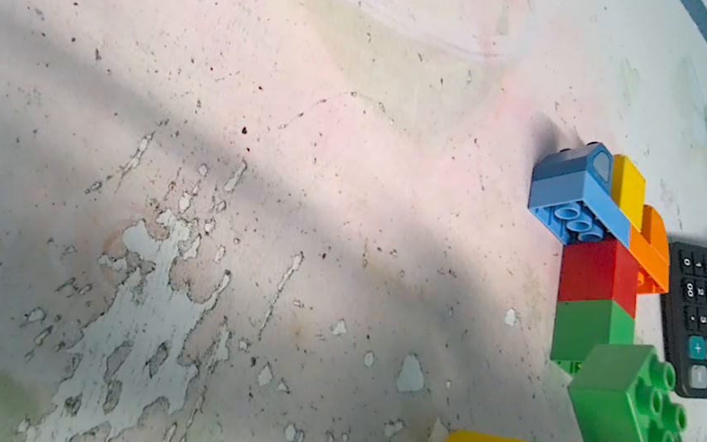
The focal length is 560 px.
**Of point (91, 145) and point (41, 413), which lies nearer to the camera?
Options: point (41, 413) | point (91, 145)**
point (41, 413)

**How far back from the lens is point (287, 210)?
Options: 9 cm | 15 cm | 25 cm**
25 cm

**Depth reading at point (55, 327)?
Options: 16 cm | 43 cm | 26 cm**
16 cm

